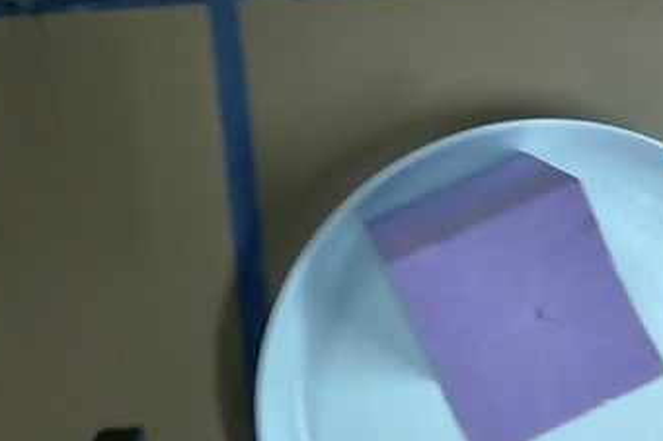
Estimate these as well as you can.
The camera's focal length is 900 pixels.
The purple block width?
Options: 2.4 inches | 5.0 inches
2.4 inches
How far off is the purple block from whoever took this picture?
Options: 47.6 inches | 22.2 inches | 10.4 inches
10.4 inches
